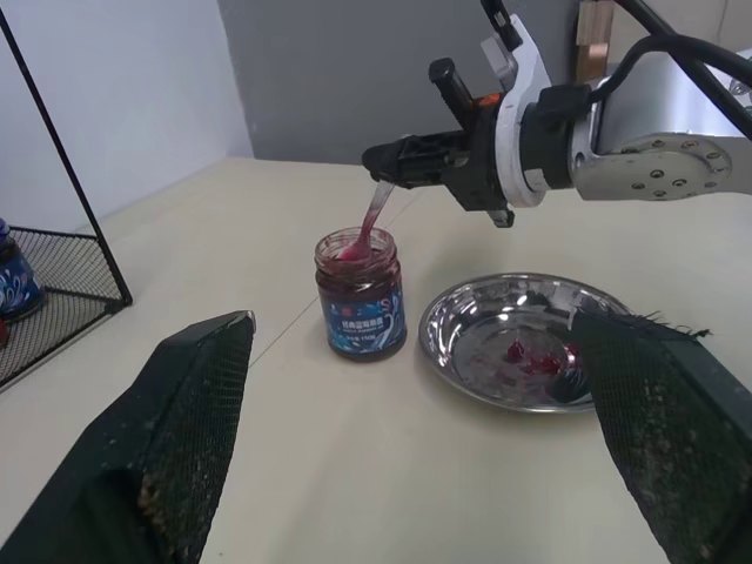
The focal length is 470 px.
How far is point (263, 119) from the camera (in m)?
0.859
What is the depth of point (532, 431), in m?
0.255
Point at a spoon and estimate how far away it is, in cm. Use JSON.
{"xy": [366, 221], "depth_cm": 30.4}
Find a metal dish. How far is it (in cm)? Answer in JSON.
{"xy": [516, 353], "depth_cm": 29.8}
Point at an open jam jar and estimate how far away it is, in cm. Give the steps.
Position in the image: (358, 295)
Edges: (354, 228), (366, 359)
Apparent size = √((366 - 354)² + (359 - 228)²) = 132 px
Real size ≈ 8.7 cm
Distance from the camera = focal length · real size / apparent size = 470 · 8.7 / 132 = 31.0 cm
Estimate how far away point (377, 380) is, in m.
0.305
